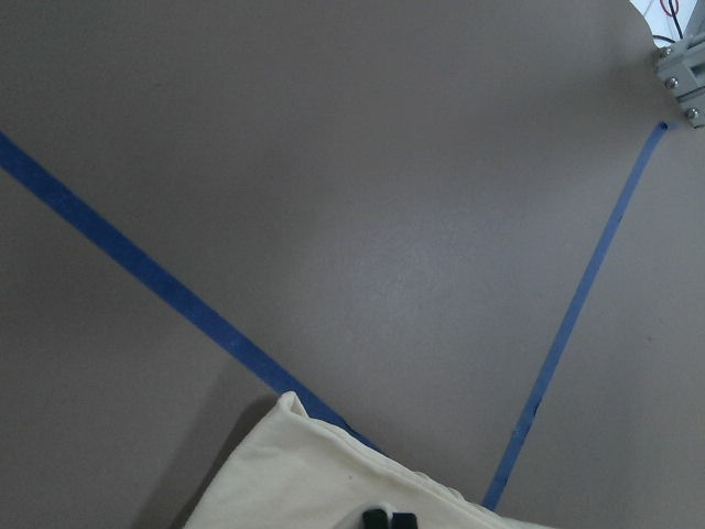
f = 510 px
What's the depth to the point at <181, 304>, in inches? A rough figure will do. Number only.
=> 9
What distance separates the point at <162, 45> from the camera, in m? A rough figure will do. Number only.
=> 0.23
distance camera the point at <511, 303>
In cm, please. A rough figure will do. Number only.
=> 31
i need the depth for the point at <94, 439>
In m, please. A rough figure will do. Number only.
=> 0.20
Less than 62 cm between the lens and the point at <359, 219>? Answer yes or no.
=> yes
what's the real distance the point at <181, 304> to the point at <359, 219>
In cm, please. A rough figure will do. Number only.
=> 10
